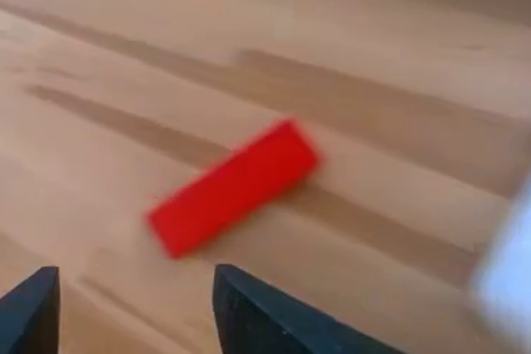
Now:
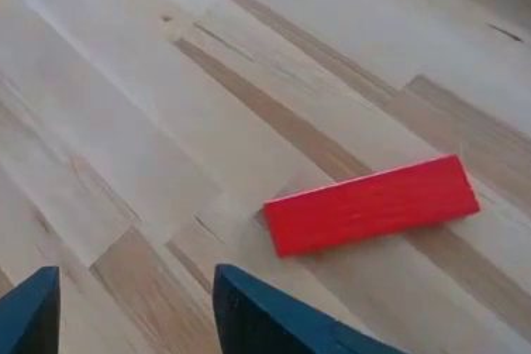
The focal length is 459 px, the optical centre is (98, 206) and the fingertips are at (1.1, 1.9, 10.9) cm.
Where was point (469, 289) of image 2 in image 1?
[347, 233]
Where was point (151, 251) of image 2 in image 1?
[69, 288]
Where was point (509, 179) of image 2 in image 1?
[341, 118]
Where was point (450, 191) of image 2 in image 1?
[299, 148]
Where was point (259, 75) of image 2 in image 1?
[108, 95]
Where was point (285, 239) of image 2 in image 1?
[177, 238]
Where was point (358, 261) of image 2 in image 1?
[246, 238]
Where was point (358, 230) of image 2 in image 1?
[236, 210]
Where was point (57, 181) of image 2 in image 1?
out of view
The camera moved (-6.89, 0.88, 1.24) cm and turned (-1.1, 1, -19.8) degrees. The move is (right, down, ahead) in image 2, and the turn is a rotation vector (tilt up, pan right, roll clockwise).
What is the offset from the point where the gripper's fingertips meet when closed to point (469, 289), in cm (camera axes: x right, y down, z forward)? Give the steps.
Match in image 1: (347, 233)
Lens distortion: small
With the camera's turn undone = (347, 233) rotated by (1.1, -1, 19.8) degrees = (314, 305)
Parallax in x = 314 - 469 = -155 px
Pixels from centre = 314 - 98 = 216 px
Depth = (focal length · move right - pixels from centre · move ahead) / parallax = (459 · (-6.89) - 216 · 1.24) / (-155) = (-3162.51 - 267.84) / (-155) = -3430.35 / (-155) = 22.1 cm
Right of the camera ≈ 18.1 cm
Down from the camera ≈ 4.1 cm
Offset = (right, down, depth) - fingertips = (18.1, 4.1, 22.1) - (1.1, 1.9, 10.9) = (17.0, 2.2, 11.2) cm
Between the fingers? no
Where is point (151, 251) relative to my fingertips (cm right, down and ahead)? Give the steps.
Match in image 1: (69, 288)
Lens distortion: small
With the camera's turn undone = (69, 288) rotated by (1.1, -1, 19.8) degrees = (37, 263)
Parallax in x = 37 - 151 = -114 px
Pixels from centre = 37 - 98 = -61 px
Depth = (focal length · move right - pixels from centre · move ahead) / parallax = (459 · (-6.89) - (-61) · 1.24) / (-114) = (-3162.51 - (-75.64)) / (-114) = -3086.87 / (-114) = 27.1 cm
Right of the camera = (x - centre x) · depth / focal length = (151 - 98) · 27.1 / 459 = 3.1 cm
Down from the camera = (y - centre y) · depth / focal length = (251 - 206) · 27.1 / 459 = 2.7 cm
Offset = (right, down, depth) - fingertips = (3.1, 2.7, 27.1) - (1.1, 1.9, 10.9) = (2.0, 0.8, 16.2) cm
Between the fingers? no
